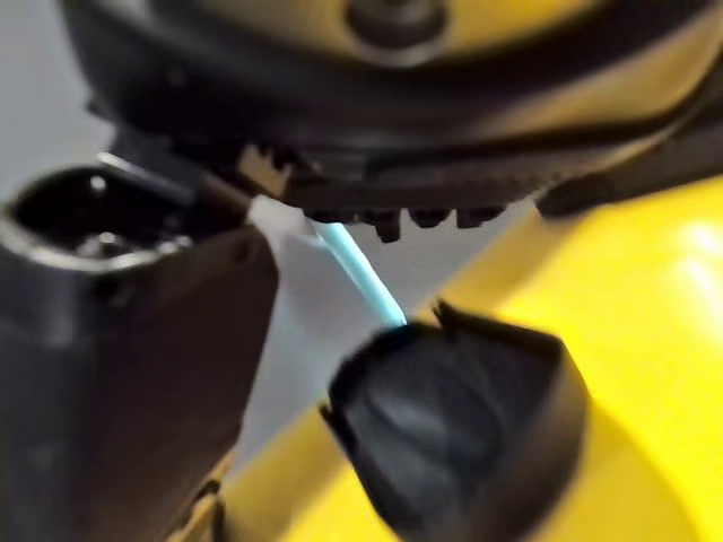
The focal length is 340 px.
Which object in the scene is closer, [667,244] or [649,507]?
[649,507]

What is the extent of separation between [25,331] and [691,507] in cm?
21.6

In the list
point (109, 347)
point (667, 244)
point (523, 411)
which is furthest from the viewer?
point (667, 244)

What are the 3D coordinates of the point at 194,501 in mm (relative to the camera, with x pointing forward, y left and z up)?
(82, 42, -54)

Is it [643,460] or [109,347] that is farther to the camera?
[643,460]

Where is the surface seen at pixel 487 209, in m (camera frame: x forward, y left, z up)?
(0.089, -0.031, 0.018)

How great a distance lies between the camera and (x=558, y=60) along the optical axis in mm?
45

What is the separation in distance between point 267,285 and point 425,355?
4.20 inches

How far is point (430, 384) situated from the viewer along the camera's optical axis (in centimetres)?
14.6

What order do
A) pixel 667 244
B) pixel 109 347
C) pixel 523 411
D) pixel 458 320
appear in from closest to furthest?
pixel 109 347 < pixel 523 411 < pixel 458 320 < pixel 667 244

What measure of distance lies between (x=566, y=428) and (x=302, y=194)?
141 millimetres

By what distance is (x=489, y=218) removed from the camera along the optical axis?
99 mm

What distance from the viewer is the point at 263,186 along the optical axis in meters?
0.06

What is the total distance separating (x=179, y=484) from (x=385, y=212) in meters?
0.08

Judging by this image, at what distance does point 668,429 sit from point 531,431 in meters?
0.09

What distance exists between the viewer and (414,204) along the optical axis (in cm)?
7.6

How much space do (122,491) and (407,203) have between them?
0.251 ft

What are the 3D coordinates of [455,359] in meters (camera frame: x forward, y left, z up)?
(0.154, -0.039, -0.037)

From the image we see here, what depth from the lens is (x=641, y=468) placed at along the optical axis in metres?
0.15

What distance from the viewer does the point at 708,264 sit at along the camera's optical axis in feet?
0.70

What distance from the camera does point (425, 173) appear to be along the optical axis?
0.06 m

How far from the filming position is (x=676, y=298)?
0.676 ft

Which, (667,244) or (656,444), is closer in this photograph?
(656,444)
